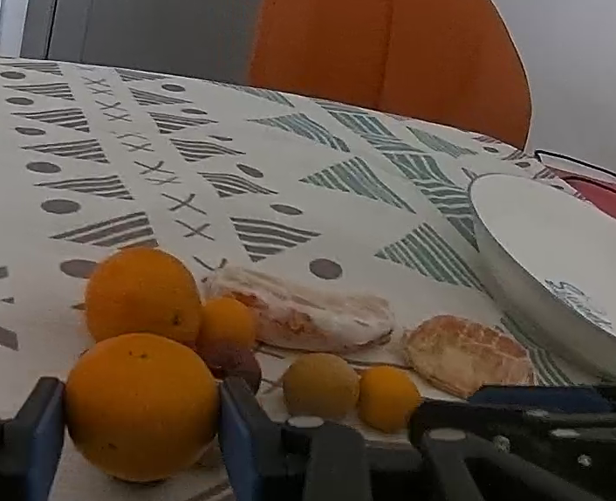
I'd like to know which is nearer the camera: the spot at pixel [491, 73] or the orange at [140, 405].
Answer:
the orange at [140, 405]
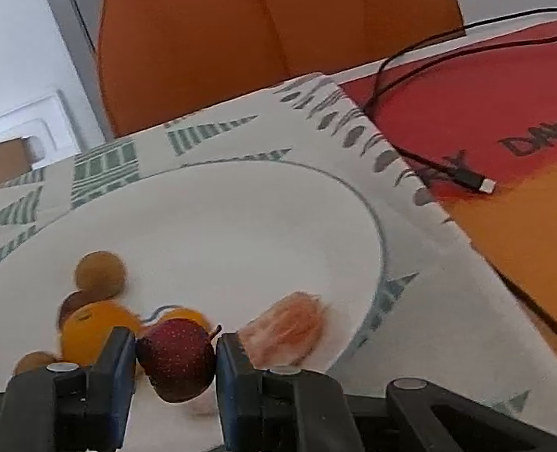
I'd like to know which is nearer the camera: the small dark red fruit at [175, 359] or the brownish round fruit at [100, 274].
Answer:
the small dark red fruit
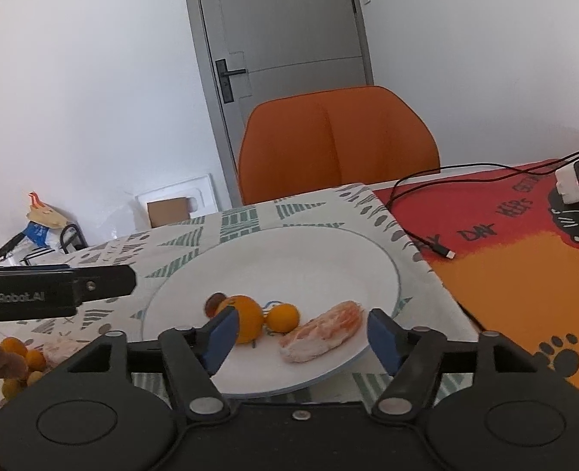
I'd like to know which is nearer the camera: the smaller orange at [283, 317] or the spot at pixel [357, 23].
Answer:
the smaller orange at [283, 317]
